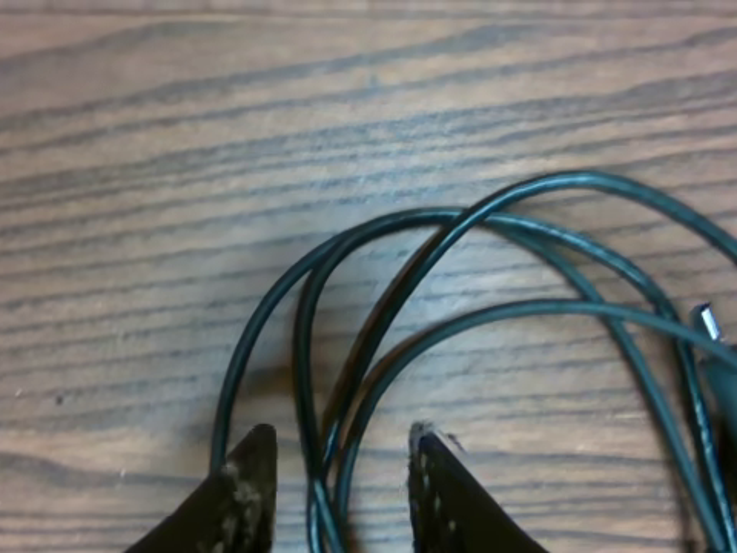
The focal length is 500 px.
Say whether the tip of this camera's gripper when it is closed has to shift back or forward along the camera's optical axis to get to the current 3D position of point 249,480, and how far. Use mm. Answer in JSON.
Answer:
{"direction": "back", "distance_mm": 25}

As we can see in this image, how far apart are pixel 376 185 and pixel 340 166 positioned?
1.2 centimetres

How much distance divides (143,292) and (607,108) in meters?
0.148

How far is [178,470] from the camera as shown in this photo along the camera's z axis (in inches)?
5.37

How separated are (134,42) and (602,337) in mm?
163

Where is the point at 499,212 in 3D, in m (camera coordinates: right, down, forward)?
(0.038, -0.019, 0.146)

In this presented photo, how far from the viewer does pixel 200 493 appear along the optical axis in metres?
0.065

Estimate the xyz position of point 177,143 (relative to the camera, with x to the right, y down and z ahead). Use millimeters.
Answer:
(-56, -39, 143)

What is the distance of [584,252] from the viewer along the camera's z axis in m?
0.147

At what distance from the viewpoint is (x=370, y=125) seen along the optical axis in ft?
0.486

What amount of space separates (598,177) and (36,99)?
0.547 feet

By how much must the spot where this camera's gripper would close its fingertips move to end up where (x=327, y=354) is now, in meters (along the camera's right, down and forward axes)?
(-0.007, -0.012, 0.047)

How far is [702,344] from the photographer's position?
13.4 centimetres

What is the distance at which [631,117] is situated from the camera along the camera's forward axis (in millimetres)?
154

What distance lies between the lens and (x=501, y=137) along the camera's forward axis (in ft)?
0.494

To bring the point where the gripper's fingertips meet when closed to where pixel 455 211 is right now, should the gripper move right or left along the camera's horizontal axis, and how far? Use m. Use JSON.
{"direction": "right", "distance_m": 0.029}

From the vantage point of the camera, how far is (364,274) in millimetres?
144

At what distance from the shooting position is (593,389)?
0.481ft

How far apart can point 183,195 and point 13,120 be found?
0.055 meters

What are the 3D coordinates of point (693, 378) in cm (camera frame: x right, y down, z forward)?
(9.3, 2.9, 14.5)

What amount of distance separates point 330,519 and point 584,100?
0.143m

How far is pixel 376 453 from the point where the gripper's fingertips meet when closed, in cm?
4.9
